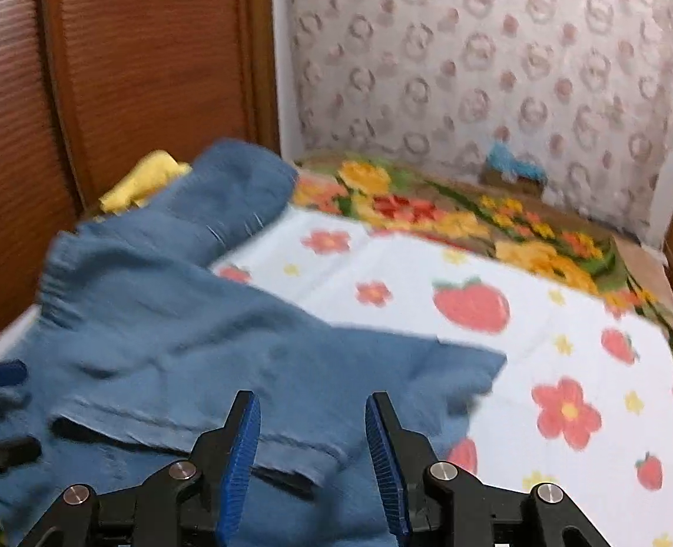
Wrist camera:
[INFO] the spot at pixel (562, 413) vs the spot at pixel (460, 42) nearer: The spot at pixel (562, 413)
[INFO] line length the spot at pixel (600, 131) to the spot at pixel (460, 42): 83 centimetres
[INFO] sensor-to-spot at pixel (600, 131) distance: 143 centimetres
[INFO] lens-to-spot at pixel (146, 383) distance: 24 centimetres
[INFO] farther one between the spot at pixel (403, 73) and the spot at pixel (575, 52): The spot at pixel (403, 73)
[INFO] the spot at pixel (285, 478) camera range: 20 centimetres
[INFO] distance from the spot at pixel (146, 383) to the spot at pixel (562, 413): 34 centimetres
